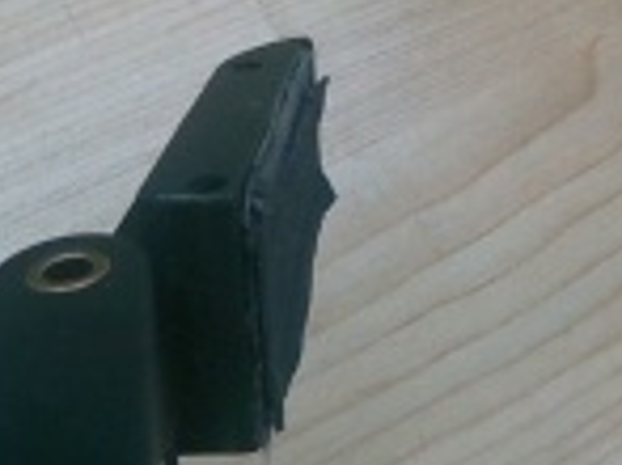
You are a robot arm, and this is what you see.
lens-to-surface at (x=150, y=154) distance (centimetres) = 20.3
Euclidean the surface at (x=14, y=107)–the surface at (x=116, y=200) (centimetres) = 3.1
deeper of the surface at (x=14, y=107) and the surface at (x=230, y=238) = surface at (x=14, y=107)
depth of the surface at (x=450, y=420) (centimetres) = 18.9
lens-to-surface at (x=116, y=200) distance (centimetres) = 19.9
